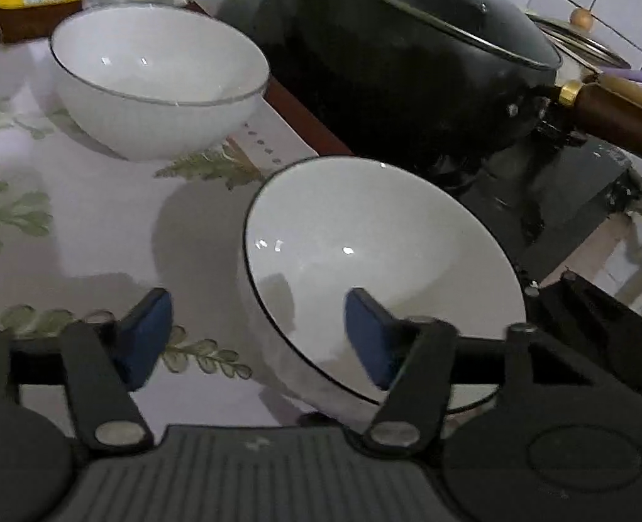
Of pixel 402,387 and pixel 239,212, which one is farther from the camera?
A: pixel 239,212 B: pixel 402,387
-> A: pixel 239,212
How far from pixel 55,152 is pixel 95,33?
A: 1 inch B: 6 inches C: 3 inches
-> C: 3 inches
Along the viewing direction, how far away is pixel 532,401?
A: 3 inches B: 2 inches C: 6 inches D: 4 inches
-> A: 3 inches
I need to know which of pixel 225,417 and pixel 55,152 is farther from the camera.
A: pixel 225,417 B: pixel 55,152
-> B: pixel 55,152
What's the distance between pixel 509,362 and pixel 402,387?
A: 1 inch B: 2 inches
-> A: 1 inch
